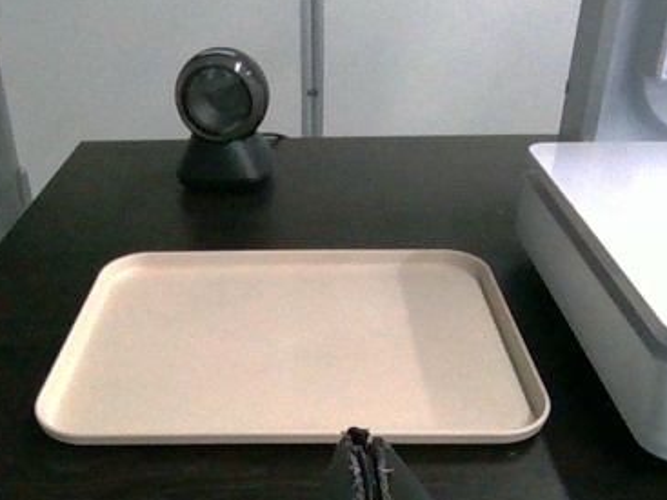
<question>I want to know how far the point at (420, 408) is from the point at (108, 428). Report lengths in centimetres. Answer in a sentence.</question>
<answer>The segment joining the point at (420, 408) and the point at (108, 428) has a length of 18.6 centimetres.</answer>
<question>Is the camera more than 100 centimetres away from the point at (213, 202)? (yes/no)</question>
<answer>no</answer>
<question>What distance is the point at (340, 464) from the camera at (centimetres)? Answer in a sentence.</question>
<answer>The z-distance from the camera to the point at (340, 464) is 8.9 centimetres.</answer>
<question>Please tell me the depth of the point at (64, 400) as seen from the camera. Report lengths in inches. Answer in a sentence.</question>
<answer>The point at (64, 400) is at a depth of 17.2 inches.</answer>
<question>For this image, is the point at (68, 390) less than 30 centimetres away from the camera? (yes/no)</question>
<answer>no</answer>
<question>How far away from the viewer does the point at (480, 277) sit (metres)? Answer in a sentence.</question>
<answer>The point at (480, 277) has a depth from the camera of 0.571 metres.</answer>
